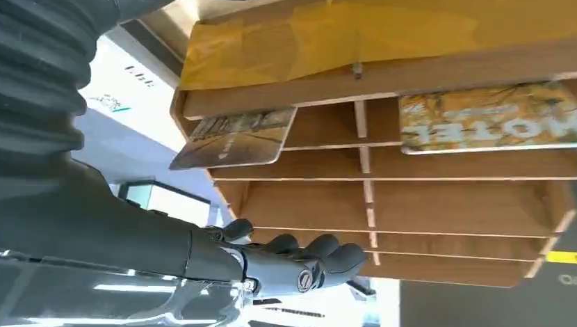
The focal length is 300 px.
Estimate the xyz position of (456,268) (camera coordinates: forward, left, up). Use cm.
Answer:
(21.2, -11.9, -7.5)

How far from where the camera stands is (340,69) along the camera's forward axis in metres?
0.133

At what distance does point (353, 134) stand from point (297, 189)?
0.295 ft

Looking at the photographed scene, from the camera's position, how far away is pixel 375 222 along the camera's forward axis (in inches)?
7.60

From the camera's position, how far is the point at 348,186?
216 millimetres

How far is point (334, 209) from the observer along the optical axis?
0.211 meters

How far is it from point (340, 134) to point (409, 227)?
3.15 inches

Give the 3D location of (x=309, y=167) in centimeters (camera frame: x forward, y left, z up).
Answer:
(17.7, -1.2, -0.2)

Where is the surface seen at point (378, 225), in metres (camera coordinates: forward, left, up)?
(0.193, -0.058, -0.040)

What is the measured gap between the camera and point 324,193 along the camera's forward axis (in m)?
0.220

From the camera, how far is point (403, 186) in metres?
0.200

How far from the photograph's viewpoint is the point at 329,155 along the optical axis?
178mm

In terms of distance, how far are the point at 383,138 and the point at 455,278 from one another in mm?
137

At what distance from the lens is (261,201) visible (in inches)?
9.17

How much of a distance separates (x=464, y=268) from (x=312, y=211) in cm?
11.4

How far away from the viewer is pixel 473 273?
0.207 m
